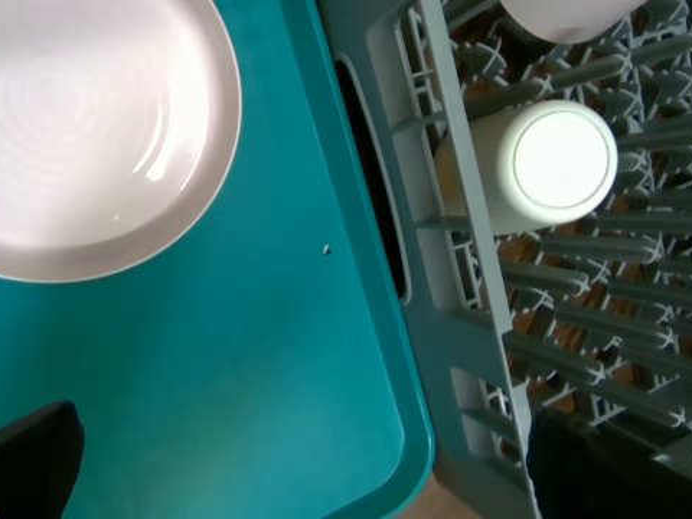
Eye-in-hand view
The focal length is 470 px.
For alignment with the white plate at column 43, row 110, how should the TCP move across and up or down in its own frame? left: 13.6 centimeters; up: 3.6 centimeters
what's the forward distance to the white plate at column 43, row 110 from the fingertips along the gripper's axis approximately 18.0 centimeters
